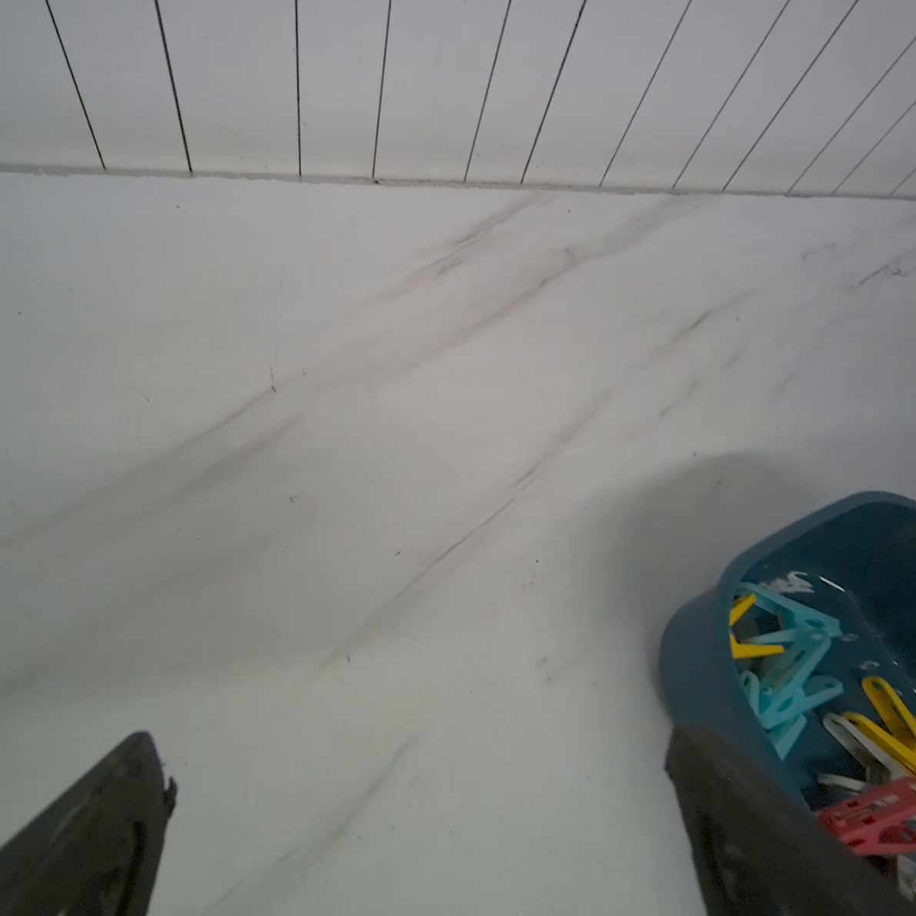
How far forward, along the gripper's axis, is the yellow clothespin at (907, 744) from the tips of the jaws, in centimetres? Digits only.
10.1

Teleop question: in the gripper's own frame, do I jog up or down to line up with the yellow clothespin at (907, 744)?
down

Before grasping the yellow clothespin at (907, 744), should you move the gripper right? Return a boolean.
True

